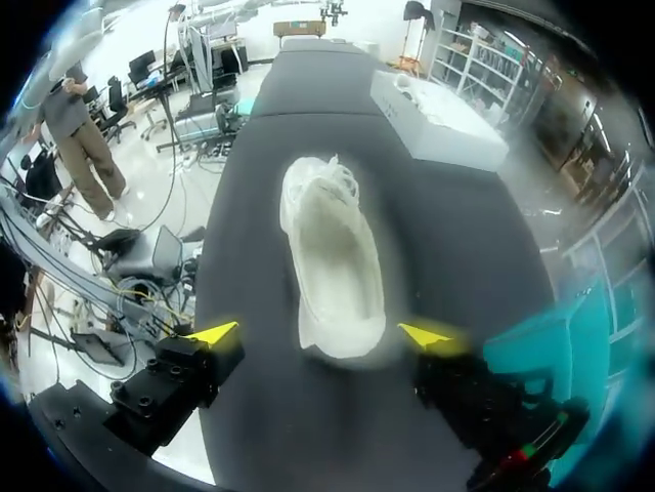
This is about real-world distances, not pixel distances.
| the spot at [272, 295]–the spot at [156, 221] distance | 149.6 centimeters |
| the spot at [158, 213] ↔ the spot at [477, 206] distance | 178.3 centimeters |
| deeper object, the spot at [255, 340] vs the spot at [145, 211] | The spot at [145, 211] |
